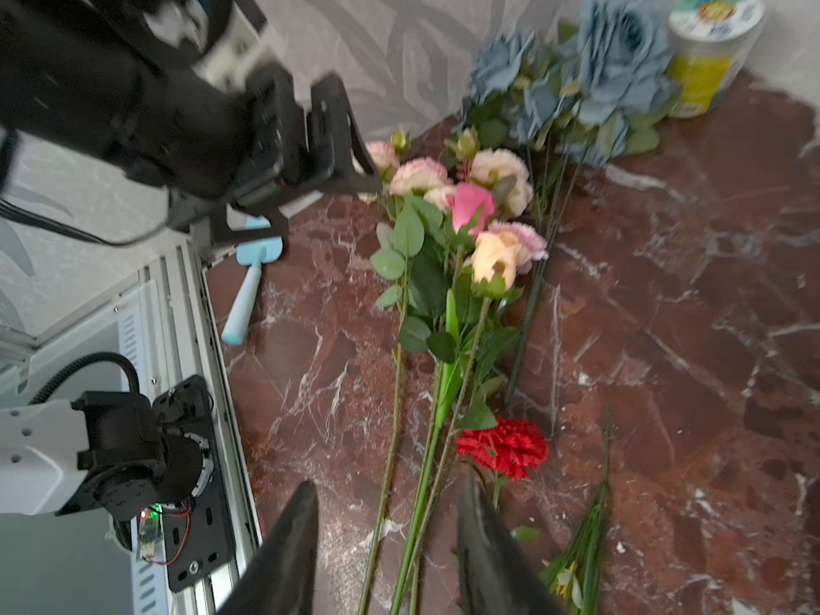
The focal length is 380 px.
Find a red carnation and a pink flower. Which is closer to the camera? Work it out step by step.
Red carnation: pixel (507, 448), depth ≈ 30.3 cm
Pink flower: pixel (473, 198), depth ≈ 37.9 cm
Compare the depths: 30.3 < 37.9
Closer to the camera: red carnation
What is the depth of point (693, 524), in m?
0.288
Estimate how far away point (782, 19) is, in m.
0.408
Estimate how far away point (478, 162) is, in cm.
42.1
